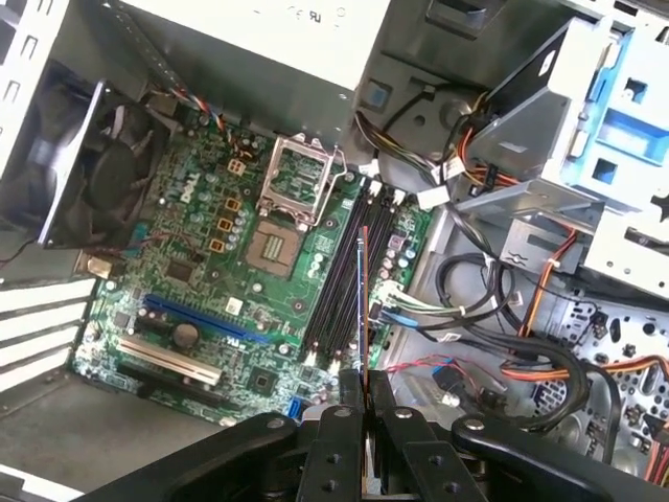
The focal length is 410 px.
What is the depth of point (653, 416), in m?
0.251
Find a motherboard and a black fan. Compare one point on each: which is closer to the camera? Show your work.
Motherboard: at (222, 319), depth ≈ 34.9 cm
Black fan: at (87, 154), depth ≈ 21.6 cm
Comparison: 21.6 < 34.9
Closer to the camera: black fan
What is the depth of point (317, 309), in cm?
34.8
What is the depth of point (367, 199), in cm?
34.6
